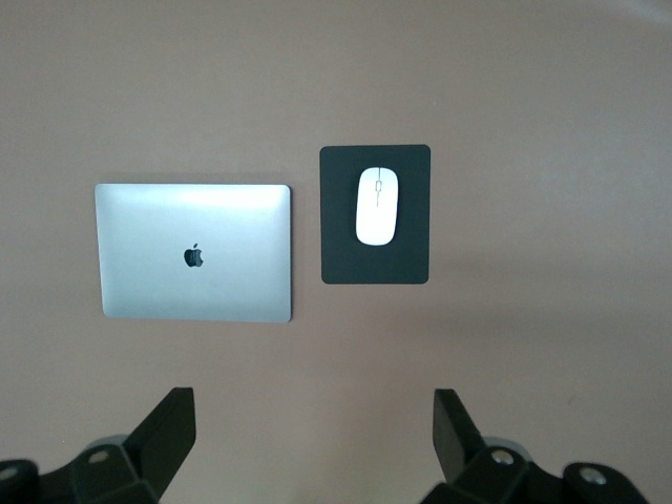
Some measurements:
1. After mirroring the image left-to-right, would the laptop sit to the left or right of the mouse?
right
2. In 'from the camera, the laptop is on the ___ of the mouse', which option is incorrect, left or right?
right
